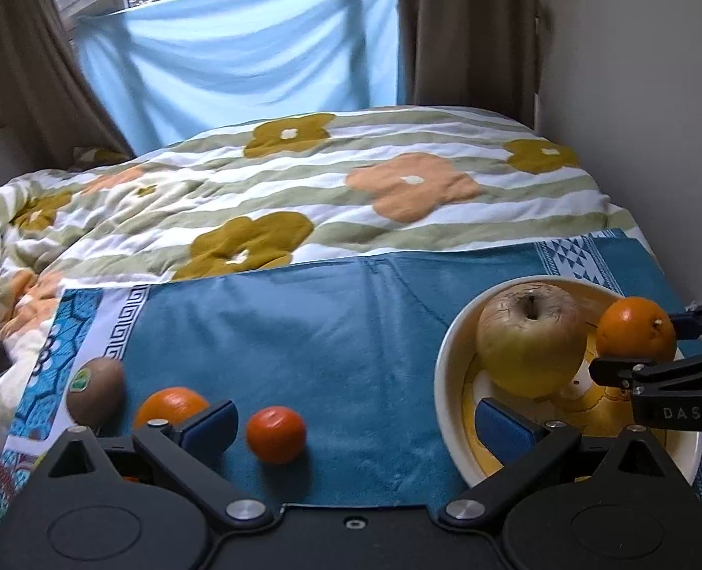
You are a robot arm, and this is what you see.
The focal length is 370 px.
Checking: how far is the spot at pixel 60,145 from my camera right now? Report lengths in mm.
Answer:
Depth: 1228 mm.
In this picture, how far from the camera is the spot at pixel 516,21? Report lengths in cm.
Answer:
Its depth is about 101.8 cm.
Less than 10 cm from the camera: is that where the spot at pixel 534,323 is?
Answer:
No.
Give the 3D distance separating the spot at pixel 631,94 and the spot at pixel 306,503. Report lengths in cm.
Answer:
Looks like 113.9 cm.
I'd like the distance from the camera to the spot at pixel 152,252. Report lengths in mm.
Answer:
Its depth is about 746 mm.
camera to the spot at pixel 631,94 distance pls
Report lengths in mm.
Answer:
That's 693 mm.
